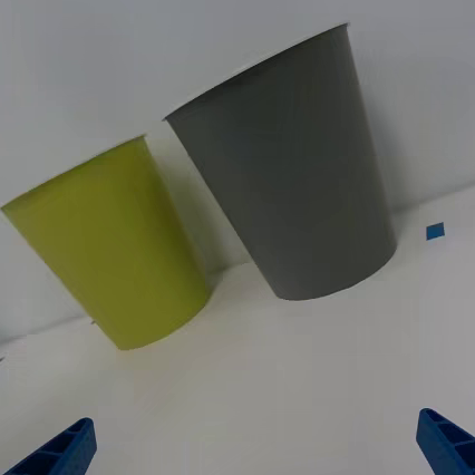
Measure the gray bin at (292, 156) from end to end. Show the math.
Real span ≈ 23.0 cm
Endpoints: (253, 67), (365, 278)
Apparent span = √((365 - 253)² + (278 - 67)²) = 239 px
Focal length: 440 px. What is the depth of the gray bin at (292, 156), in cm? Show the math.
Depth = focal length × real span / apparent span = 440 × 23.0 / 239 = 42.3 cm
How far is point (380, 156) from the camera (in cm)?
56.2
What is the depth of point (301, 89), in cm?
37.4
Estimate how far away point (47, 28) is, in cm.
56.7
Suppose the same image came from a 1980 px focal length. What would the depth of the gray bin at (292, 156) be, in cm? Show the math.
Depth = focal length × real span / apparent span = 1980 × 23.0 / 239 = 190.5 cm
